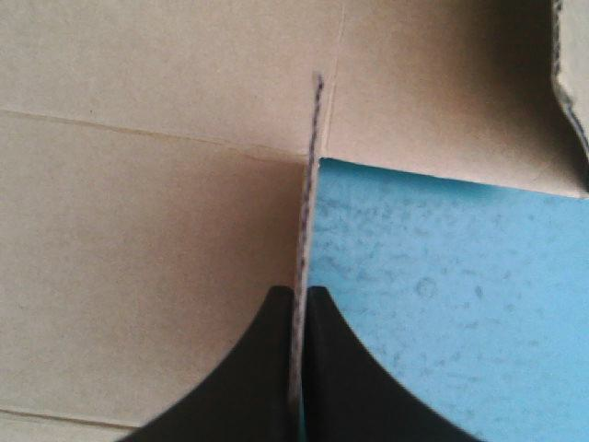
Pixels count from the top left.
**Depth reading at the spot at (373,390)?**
7.3 centimetres from the camera.

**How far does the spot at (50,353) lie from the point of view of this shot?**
17.2 centimetres from the camera.

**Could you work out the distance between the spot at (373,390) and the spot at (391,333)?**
Estimated: 12.4 centimetres.

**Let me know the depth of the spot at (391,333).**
It's roughly 19.1 centimetres from the lens.

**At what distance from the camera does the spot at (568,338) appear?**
The spot at (568,338) sits about 20.4 centimetres away.

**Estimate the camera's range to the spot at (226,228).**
It's 18.3 centimetres away.

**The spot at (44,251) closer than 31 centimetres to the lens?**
yes

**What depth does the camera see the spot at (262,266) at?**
18.4 centimetres from the camera.

